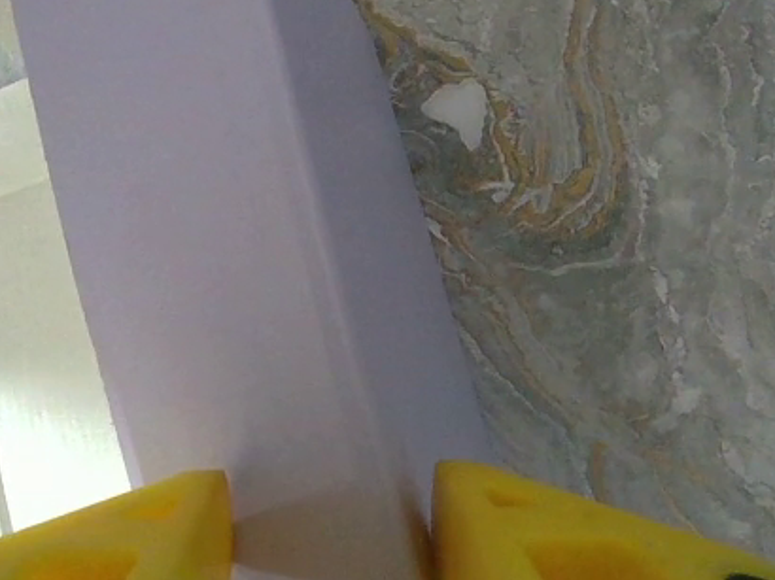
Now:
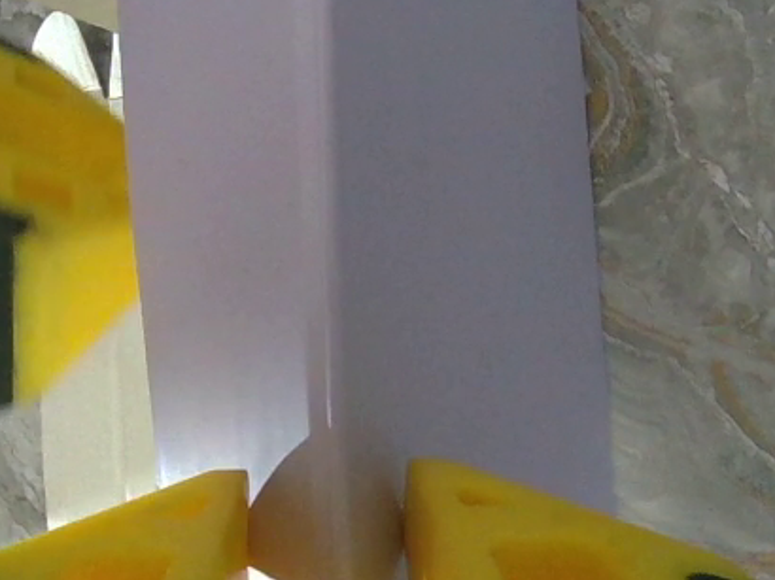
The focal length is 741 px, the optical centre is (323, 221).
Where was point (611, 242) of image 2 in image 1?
[547, 309]
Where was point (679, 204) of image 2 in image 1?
[618, 298]
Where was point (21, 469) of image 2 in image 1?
out of view
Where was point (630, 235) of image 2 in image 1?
[566, 309]
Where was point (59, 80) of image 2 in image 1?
moved
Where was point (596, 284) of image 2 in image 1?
[522, 342]
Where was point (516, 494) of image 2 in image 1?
on the gripper
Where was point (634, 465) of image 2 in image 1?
hidden
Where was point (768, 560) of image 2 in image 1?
out of view
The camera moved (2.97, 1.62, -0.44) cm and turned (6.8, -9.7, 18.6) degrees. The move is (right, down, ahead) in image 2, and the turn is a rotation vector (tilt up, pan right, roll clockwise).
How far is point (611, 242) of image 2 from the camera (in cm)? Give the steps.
Same point in image 1: (547, 309)
Lens distortion: small
With the camera's turn undone = (547, 309) rotated by (-6.8, 9.7, -18.6) degrees = (729, 303)
Shift in x = 729 - 611 = 118 px
Pixels from centre = 729 - 323 = 406 px
Depth = (focal length × move right - pixels from centre × move ahead) / shift = (741 × 2.97 - 406 × (-0.44)) / 118 = (2200.77 - (-178.64)) / 118 = 2379.41 / 118 = 20.2 cm
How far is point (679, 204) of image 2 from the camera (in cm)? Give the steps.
Same point in image 1: (618, 298)
Lens distortion: small
With the camera's turn undone = (618, 298) rotated by (-6.8, 9.7, -18.6) degrees = (804, 267)
Shift in x = 804 - 679 = 125 px
Pixels from centre = 804 - 323 = 481 px
Depth = (focal length × move right - pixels from centre × move ahead) / shift = (741 × 2.97 - 481 × (-0.44)) / 125 = (2200.77 - (-211.64)) / 125 = 2412.41 / 125 = 19.3 cm
